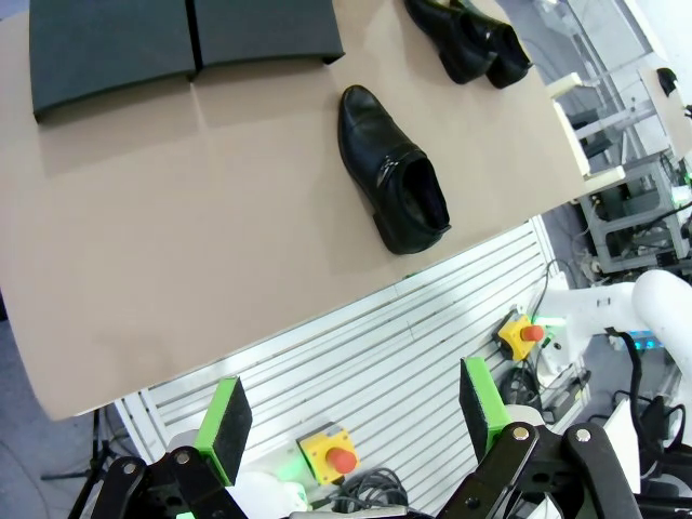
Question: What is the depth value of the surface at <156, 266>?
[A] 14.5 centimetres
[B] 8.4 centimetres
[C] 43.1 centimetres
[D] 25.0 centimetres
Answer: C

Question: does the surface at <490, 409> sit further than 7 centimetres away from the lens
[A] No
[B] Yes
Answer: B

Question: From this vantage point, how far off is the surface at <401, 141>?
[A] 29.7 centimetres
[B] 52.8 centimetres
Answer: B

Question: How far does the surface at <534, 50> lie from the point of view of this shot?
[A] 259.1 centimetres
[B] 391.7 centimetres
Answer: A

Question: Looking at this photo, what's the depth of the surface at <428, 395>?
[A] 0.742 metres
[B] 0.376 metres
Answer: A

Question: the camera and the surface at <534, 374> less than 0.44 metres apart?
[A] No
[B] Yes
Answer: A

